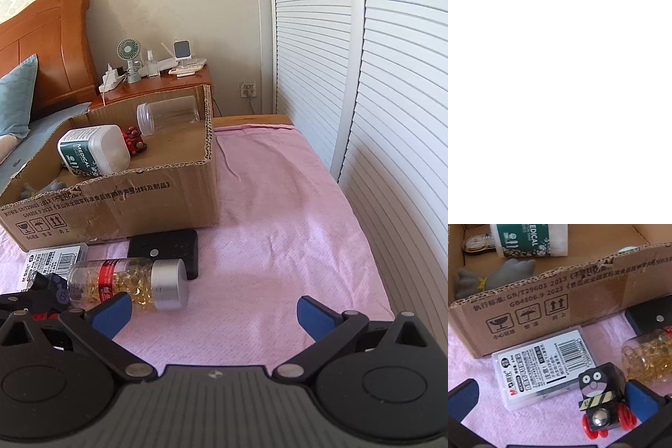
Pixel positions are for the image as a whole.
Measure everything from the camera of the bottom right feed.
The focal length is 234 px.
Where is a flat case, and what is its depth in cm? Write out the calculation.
Location: (545, 366)
Edge pixels: (498, 383), (590, 353)
Apparent size = √((590 − 498)² + (383 − 353)²) = 97 px
Real size ≈ 8.4 cm
Depth = focal length × real size ÷ apparent size = 234 × 8.4 ÷ 97 = 20.3 cm
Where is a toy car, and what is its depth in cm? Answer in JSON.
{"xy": [603, 401], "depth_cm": 12.5}
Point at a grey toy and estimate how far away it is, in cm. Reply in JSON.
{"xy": [495, 277], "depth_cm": 20.2}
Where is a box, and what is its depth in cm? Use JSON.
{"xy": [586, 304], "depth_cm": 20.2}
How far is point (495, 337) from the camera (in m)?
0.20
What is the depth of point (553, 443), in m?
0.17
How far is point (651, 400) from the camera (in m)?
0.10
